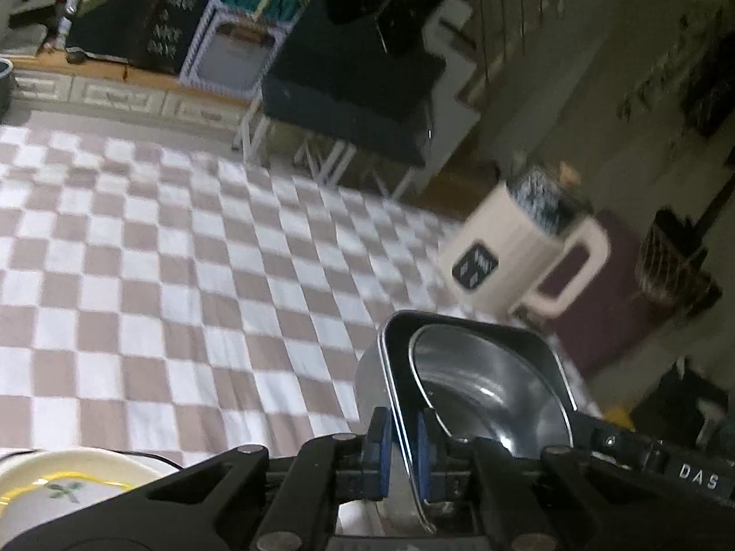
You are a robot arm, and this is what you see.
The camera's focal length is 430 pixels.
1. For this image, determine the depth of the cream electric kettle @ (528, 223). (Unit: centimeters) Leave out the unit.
53.5
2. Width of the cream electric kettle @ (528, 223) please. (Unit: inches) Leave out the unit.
7.3
